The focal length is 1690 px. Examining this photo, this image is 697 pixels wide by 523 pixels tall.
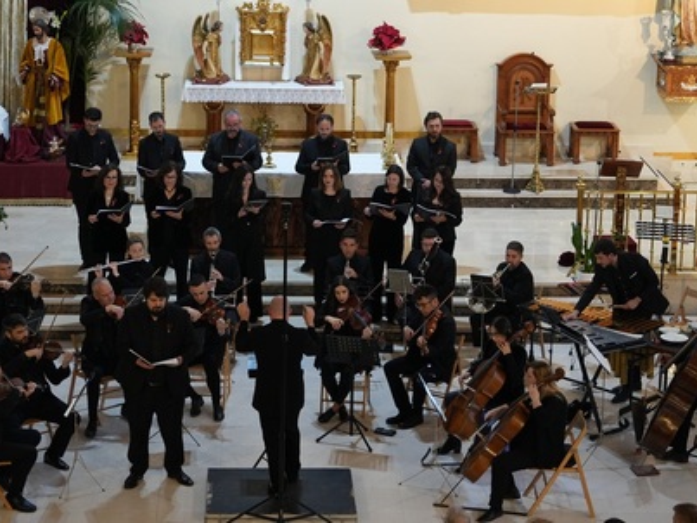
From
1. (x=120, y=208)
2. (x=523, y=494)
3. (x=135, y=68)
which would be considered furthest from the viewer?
(x=135, y=68)

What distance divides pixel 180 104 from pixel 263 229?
5.53 meters

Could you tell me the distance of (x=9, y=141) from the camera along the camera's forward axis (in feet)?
61.9

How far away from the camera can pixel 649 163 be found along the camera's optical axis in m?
20.1

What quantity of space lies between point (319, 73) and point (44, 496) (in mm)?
9958

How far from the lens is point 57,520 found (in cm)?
1072

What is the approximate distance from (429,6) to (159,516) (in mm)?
11048

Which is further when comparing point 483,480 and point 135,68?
point 135,68

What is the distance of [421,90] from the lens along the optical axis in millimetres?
20649

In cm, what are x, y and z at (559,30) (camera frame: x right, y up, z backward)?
(256, 280, -2058)

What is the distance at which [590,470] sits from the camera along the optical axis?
11.8m

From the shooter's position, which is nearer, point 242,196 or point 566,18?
point 242,196

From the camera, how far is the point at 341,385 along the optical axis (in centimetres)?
1247

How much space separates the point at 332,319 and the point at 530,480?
194 centimetres

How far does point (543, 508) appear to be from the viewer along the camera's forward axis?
11.1 metres

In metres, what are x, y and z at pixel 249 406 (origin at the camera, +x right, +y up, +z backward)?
(-0.76, -1.11, -12.93)

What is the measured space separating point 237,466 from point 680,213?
738 cm

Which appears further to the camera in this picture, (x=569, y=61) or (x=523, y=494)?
(x=569, y=61)

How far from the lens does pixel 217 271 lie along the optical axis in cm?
1335

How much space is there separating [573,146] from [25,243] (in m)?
6.93

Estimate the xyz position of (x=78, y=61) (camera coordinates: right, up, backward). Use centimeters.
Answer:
(-319, 236, -1986)

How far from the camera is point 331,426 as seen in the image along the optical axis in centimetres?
1250

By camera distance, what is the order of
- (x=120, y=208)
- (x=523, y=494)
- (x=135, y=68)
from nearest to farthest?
(x=523, y=494) < (x=120, y=208) < (x=135, y=68)
